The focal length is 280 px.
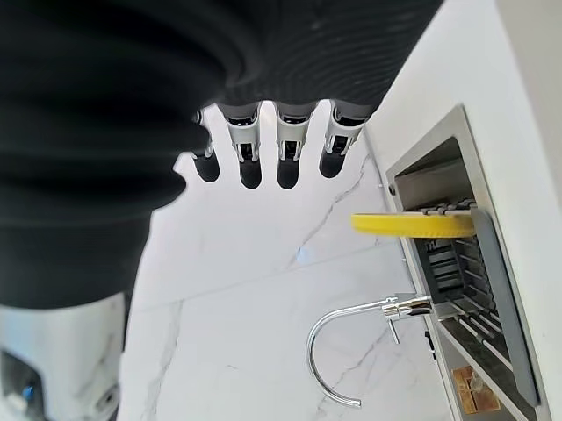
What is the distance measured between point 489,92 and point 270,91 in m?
0.279

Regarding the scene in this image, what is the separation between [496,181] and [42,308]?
358mm

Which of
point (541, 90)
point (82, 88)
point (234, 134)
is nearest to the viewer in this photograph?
point (82, 88)

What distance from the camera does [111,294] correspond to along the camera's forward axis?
0.056 metres

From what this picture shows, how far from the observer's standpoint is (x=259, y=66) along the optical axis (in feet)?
0.223

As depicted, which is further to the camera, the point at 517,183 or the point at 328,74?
the point at 517,183

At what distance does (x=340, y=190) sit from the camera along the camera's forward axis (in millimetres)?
771

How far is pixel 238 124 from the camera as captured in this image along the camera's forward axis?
0.413 ft

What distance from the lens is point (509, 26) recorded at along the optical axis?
20.9 centimetres

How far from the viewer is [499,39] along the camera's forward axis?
22.2 cm

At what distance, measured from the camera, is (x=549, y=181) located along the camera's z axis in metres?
0.210

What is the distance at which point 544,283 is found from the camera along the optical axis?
24.2 centimetres

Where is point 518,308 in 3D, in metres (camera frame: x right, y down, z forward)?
(0.265, 0.087, 0.293)

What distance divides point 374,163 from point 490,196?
0.470 metres

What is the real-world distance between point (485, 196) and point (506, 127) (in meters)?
0.083

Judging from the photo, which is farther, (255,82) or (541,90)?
(541,90)

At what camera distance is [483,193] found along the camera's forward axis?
305 millimetres

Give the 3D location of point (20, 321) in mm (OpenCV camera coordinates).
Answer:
(-44, 17, 50)

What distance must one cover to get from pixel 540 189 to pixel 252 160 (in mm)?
230

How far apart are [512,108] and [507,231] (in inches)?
4.82

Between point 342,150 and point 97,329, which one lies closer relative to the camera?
point 97,329

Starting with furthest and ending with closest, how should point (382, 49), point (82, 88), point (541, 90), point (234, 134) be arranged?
point (541, 90)
point (234, 134)
point (382, 49)
point (82, 88)

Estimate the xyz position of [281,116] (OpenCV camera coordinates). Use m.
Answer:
(0.008, -0.059, 0.150)
